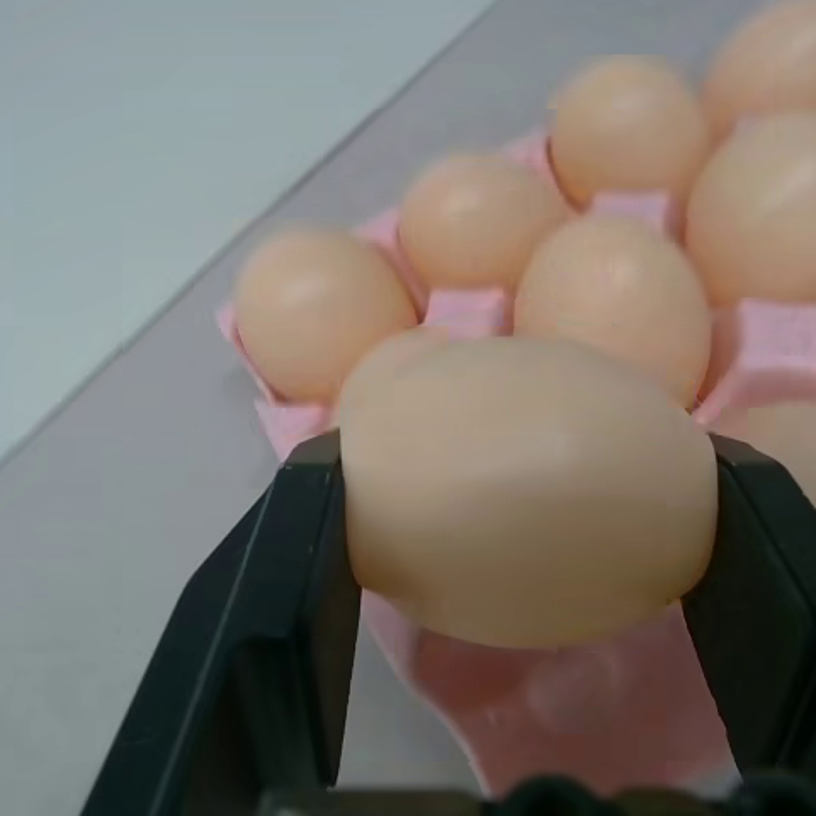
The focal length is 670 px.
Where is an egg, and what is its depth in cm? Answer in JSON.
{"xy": [524, 492], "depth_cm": 7.3}
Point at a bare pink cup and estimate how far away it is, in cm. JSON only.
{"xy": [585, 704], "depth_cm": 10.0}
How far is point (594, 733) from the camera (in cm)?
9.9
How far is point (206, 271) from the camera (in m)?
0.21
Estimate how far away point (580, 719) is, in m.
0.10
